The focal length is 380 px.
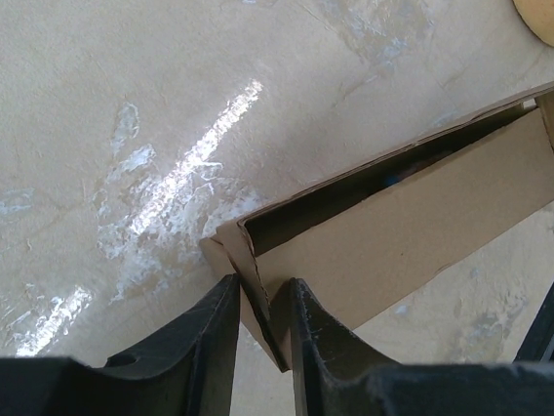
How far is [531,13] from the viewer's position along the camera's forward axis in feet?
1.024

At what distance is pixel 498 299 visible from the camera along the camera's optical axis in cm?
29.1

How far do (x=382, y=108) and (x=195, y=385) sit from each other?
0.249 m

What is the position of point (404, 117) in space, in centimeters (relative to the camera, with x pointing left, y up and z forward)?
(-9.5, 6.7, 28.2)

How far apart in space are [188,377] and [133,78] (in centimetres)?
21.0

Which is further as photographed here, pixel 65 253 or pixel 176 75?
pixel 176 75

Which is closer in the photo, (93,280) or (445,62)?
(93,280)

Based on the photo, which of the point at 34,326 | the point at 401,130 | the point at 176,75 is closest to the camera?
the point at 34,326

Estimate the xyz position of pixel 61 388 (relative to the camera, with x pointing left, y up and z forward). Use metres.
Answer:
(0.020, -0.017, 0.035)

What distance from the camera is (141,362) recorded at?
69mm

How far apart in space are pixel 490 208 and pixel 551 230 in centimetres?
18.5

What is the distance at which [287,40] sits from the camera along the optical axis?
0.862 feet

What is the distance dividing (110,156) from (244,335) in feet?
0.442

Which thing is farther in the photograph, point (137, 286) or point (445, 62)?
point (445, 62)

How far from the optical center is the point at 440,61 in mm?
296

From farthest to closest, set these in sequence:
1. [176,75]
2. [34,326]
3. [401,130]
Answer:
[401,130] → [176,75] → [34,326]

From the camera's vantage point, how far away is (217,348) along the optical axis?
98 mm

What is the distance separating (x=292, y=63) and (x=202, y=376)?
0.748 ft

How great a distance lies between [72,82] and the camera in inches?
8.82

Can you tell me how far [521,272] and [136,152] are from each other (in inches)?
11.93

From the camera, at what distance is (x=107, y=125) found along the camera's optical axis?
0.227 m

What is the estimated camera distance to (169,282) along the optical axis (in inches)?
8.95

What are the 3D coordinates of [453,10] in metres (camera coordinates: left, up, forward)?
(-0.141, 0.158, 0.304)
